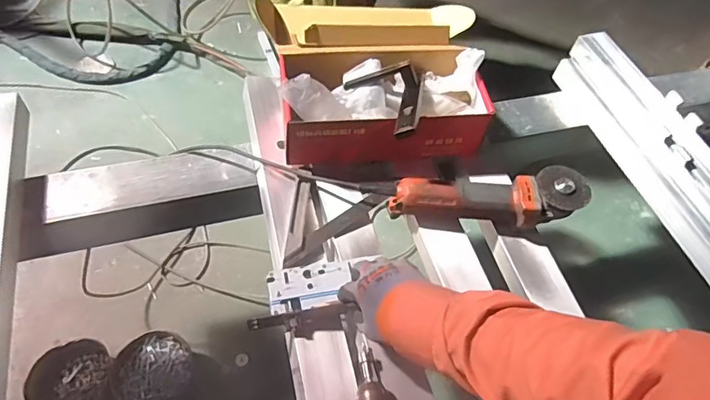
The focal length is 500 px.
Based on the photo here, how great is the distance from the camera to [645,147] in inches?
37.24

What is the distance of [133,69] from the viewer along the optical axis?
1.775 m

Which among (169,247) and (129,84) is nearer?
(169,247)

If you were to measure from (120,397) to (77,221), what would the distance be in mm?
450

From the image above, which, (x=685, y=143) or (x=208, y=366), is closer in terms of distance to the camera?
(x=685, y=143)

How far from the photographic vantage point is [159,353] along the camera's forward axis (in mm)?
1135

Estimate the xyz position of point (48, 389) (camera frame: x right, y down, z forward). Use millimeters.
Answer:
(-667, 414, 1087)

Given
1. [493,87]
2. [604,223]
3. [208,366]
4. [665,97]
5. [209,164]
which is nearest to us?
[209,164]

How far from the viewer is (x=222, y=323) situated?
1241 mm

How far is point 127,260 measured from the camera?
4.402 feet

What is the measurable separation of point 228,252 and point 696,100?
4.122 ft

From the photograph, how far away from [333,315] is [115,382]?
67.1 cm

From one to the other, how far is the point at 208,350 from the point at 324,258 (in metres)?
0.603

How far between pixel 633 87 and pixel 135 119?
142.4 centimetres

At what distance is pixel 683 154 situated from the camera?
948 mm

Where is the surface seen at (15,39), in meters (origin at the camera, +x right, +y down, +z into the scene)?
(-1.242, -0.587, 1.823)

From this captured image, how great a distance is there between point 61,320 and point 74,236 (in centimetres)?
50.9

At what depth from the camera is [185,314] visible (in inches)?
49.17

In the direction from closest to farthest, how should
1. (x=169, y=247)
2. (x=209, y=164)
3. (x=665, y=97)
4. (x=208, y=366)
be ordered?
(x=209, y=164)
(x=665, y=97)
(x=208, y=366)
(x=169, y=247)

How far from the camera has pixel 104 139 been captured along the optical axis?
1596 millimetres

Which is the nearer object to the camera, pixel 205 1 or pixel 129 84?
pixel 129 84

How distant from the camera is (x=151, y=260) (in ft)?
4.405

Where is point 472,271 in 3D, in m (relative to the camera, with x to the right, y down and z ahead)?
(0.181, 0.109, 0.767)
